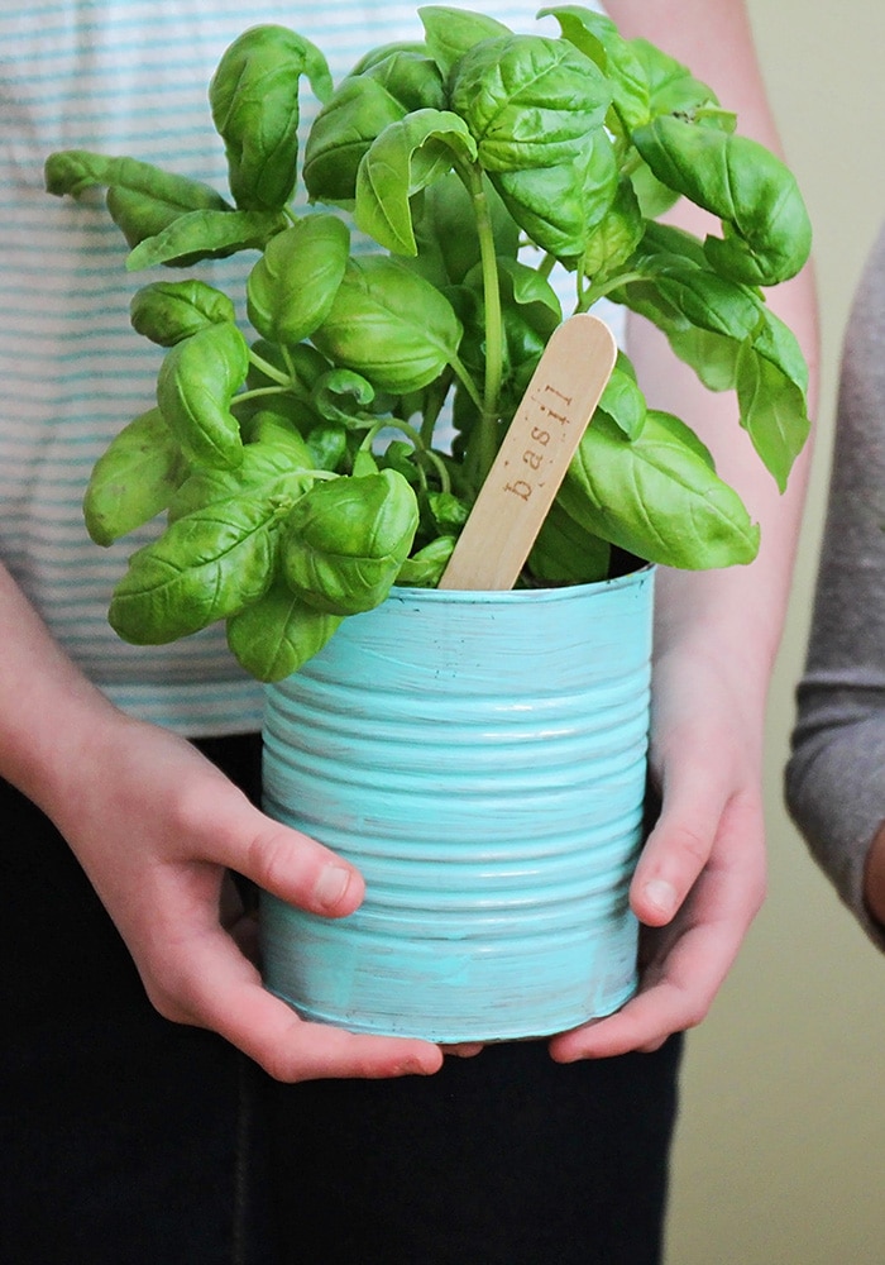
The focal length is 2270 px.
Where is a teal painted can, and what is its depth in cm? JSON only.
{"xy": [469, 811], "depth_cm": 58.7}
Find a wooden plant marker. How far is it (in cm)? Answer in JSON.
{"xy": [532, 457], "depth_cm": 57.1}
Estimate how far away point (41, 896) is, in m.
0.719
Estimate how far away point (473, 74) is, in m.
0.548
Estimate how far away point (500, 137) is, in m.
0.544
